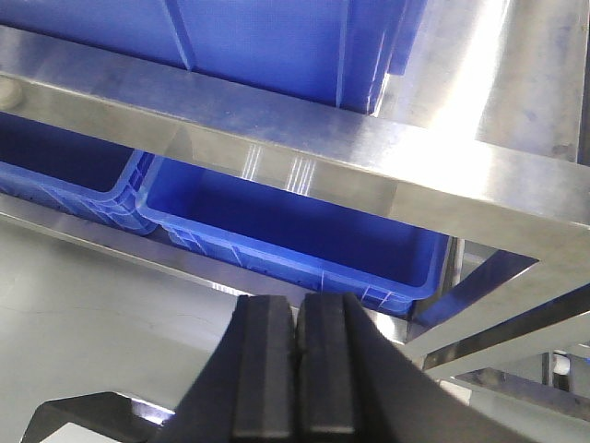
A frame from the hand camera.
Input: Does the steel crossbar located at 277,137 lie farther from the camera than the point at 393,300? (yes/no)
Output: no
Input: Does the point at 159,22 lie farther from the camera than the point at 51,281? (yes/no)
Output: no
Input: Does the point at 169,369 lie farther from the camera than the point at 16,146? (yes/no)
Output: yes
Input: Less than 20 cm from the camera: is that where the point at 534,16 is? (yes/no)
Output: no
